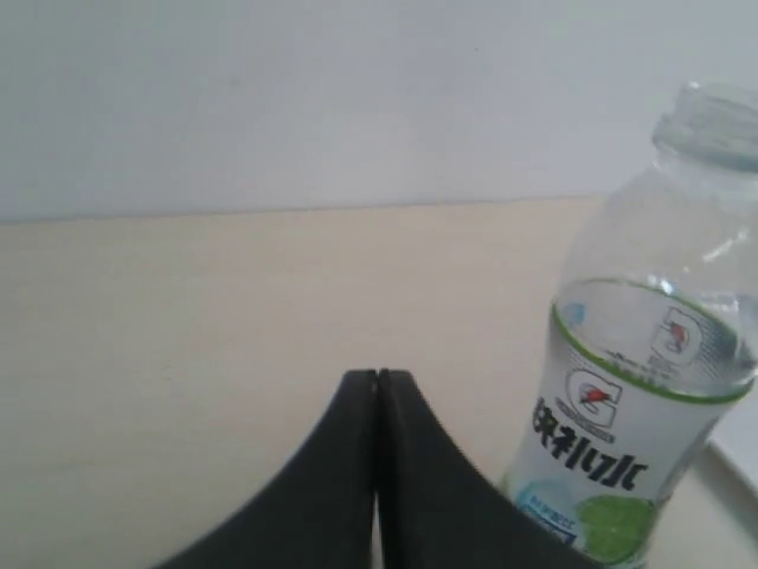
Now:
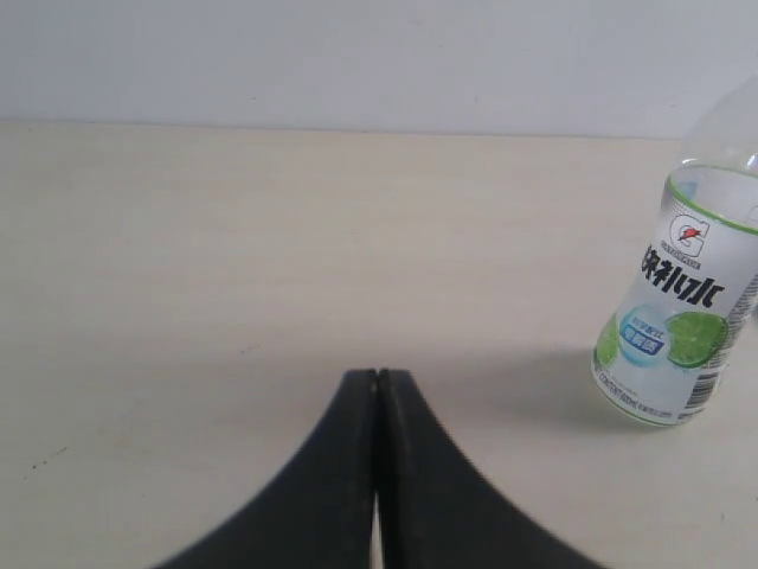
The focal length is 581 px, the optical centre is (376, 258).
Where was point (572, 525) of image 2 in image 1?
out of view
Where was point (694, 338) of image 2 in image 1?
[615, 528]
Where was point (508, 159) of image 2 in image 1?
[364, 241]
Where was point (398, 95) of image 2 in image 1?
[228, 174]
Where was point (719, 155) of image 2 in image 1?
[621, 289]
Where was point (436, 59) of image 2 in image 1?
[269, 132]
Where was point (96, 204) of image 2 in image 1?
out of view
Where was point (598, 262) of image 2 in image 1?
[476, 373]
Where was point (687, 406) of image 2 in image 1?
out of view
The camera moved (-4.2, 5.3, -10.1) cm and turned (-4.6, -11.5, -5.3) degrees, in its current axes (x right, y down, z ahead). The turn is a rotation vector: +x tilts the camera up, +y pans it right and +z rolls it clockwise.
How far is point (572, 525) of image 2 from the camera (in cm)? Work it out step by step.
Same point in image 1: out of view, so can't triangulate
Depth: about 28.6 cm
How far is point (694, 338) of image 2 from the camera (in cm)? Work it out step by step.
Same point in image 1: (615, 528)
Lens distortion: small
Corrected for the turn = (615, 528) rotated by (4.6, 11.5, 5.3) degrees = (726, 526)
Parallax in y = 526 - 338 = 188 px
Pixels from centre = 526 - 258 = 268 px
Depth = (focal length * move down - pixels from centre * move ahead) / parallax = (581 * 5.3 - 268 * (-10.1)) / 188 = (3079.3 - (-2706.8)) / 188 = 5786.1 / 188 = 30.8 cm
